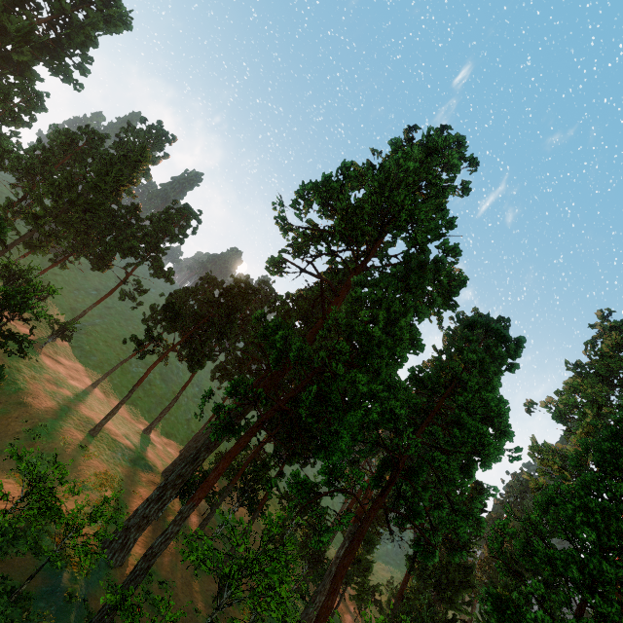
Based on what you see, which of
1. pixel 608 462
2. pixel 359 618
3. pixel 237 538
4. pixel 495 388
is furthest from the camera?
pixel 359 618

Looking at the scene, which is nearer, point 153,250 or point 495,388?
point 495,388

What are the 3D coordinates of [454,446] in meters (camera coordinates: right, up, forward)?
(9.62, -9.10, 21.02)

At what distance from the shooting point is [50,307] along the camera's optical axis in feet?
185

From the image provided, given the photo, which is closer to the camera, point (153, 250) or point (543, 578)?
point (543, 578)

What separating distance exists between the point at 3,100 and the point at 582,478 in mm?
80491

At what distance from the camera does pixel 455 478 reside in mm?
18266

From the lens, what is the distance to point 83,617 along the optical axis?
52.8ft

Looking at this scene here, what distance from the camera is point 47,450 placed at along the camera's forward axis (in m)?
26.7

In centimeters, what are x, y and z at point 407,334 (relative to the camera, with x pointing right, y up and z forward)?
(605, -144, 1966)

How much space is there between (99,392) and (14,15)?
71.1m

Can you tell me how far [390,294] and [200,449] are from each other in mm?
18712

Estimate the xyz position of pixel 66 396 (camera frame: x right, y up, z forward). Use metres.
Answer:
(-27.70, -9.64, 35.25)

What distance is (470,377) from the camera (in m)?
21.2

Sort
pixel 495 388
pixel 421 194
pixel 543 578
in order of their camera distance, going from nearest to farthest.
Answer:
pixel 495 388
pixel 543 578
pixel 421 194

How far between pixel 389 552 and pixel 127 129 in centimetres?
11303

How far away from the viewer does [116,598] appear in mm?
12453

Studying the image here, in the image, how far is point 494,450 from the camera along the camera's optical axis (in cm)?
1712

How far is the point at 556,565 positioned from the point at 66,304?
79.3m

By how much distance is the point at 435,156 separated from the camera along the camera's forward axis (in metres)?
31.3

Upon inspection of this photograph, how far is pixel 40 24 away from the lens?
195 feet

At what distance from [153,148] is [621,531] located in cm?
8480

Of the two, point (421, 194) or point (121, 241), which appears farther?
point (121, 241)
